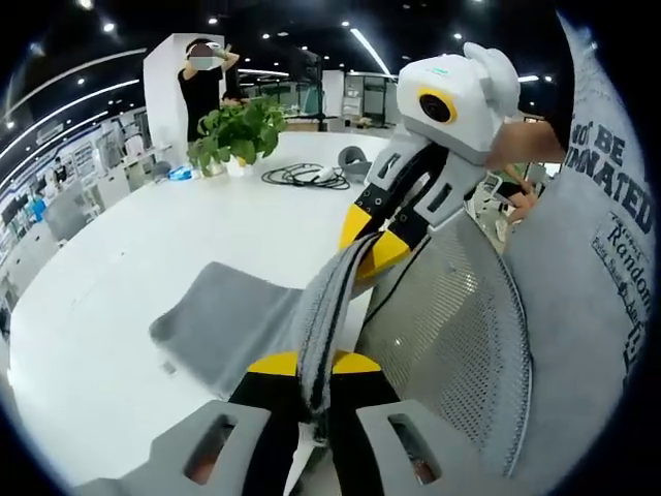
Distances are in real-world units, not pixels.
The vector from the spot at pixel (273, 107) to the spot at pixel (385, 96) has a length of 5956 mm.
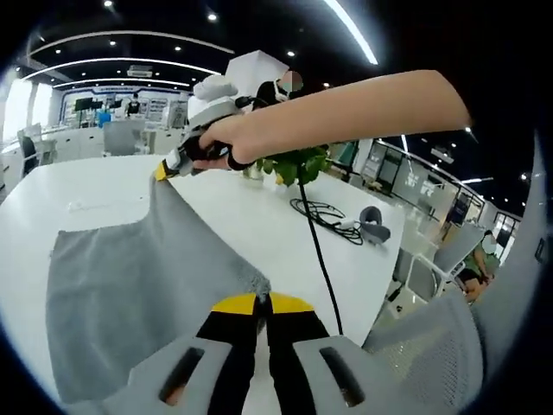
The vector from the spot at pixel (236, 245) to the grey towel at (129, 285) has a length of 236 mm.
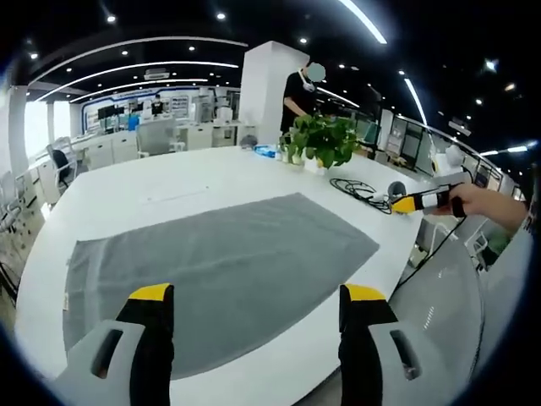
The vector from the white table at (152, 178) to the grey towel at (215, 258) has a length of 518 mm.
